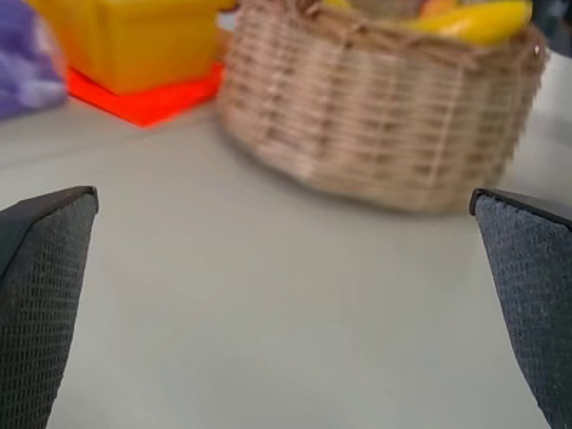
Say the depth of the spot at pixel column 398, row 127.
Estimated at 31.5 centimeters.
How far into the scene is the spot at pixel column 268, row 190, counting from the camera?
I'd say 34.3 centimeters.
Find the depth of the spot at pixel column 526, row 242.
It's about 9.1 centimeters away.
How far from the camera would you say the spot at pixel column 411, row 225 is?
I'd estimate 33.5 centimeters.
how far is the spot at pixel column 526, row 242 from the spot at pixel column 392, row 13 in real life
~37.7 centimeters
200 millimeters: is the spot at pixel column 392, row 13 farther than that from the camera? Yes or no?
Yes
